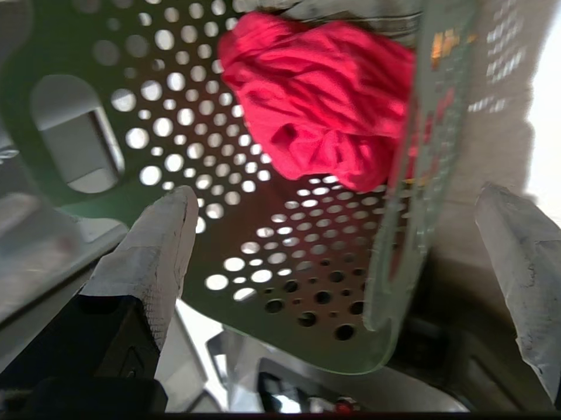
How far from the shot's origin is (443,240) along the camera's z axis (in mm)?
518

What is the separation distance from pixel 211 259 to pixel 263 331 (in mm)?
108

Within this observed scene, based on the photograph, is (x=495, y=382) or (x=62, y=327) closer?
(x=62, y=327)

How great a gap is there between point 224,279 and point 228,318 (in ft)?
0.17

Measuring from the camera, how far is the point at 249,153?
0.47 metres

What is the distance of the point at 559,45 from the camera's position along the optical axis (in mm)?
328

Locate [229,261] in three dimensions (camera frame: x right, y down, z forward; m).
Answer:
(-0.056, 0.057, 0.421)

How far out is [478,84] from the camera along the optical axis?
0.38 meters

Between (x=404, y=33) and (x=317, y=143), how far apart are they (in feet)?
0.42

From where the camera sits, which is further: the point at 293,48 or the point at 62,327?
the point at 293,48

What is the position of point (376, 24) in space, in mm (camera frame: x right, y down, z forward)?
(88, -171, 340)

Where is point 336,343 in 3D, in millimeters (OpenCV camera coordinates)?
(49, 116, 321)

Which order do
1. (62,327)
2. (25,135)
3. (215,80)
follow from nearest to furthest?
(62,327) → (25,135) → (215,80)

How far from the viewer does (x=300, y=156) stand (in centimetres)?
38.9

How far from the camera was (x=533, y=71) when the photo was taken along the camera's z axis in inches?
13.74

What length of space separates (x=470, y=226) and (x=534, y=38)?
0.24 m

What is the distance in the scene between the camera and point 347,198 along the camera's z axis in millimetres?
491

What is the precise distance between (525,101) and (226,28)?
0.32m

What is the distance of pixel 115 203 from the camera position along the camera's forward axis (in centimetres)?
36.1

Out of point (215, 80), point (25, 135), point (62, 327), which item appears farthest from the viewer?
point (215, 80)

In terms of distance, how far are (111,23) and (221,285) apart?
26.0 centimetres

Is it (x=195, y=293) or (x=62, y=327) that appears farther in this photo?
(x=195, y=293)

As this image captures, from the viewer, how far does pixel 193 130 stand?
41.0 cm
